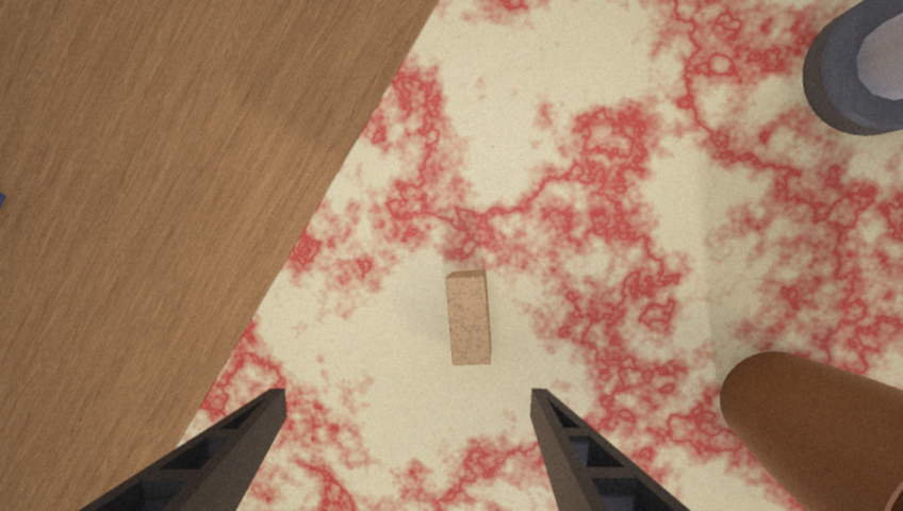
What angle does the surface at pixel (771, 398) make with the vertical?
~4 deg

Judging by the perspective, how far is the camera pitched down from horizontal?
~82 deg

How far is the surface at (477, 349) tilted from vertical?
~90 deg

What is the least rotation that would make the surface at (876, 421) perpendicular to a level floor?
~1 deg

